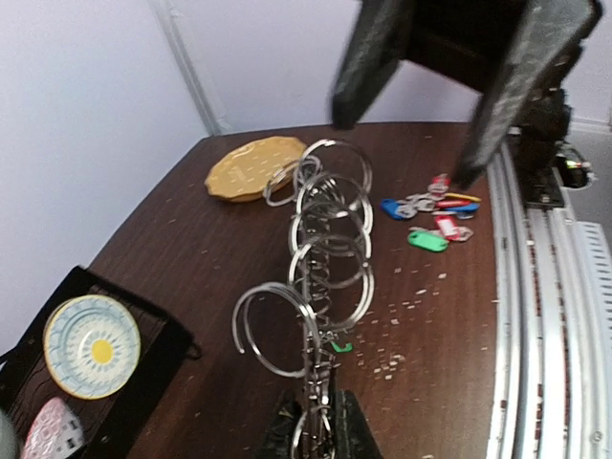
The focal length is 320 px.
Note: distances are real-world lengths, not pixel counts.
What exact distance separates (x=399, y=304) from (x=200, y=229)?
352mm

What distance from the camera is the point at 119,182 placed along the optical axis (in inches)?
23.92

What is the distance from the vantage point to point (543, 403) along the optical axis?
0.709 feet

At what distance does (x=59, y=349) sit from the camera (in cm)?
28.4

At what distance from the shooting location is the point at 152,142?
0.683 meters

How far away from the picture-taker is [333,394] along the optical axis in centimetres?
8.6

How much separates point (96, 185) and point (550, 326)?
0.781 m

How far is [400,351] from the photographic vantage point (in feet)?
0.975

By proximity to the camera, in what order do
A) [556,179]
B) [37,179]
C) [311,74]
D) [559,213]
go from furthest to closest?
[311,74] > [37,179] > [556,179] > [559,213]

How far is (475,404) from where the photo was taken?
0.783 ft

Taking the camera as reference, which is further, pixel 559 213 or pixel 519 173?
pixel 519 173

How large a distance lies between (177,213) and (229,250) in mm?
190

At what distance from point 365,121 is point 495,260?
0.453m

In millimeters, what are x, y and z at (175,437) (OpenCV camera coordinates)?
(-149, 211, 275)

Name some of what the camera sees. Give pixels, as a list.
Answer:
- flat dark grey keyring (313, 330)

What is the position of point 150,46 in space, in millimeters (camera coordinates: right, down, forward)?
(-404, -472, 621)

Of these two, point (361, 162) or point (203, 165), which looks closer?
point (361, 162)

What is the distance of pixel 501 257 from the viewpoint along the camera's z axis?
34.2cm
